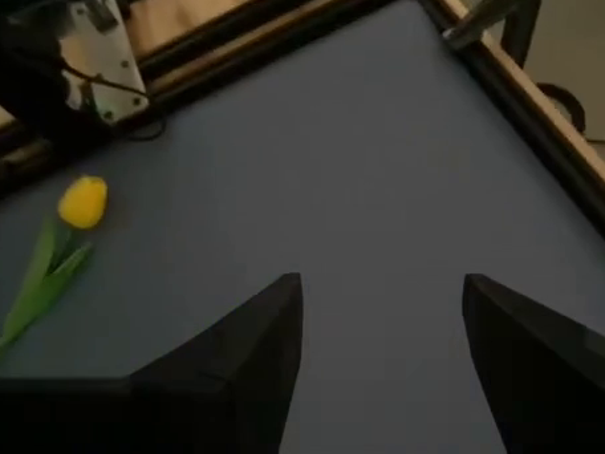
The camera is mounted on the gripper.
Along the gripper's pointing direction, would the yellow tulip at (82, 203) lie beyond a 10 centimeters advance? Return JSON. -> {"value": true}
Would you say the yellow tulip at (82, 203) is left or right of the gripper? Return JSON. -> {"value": "left"}
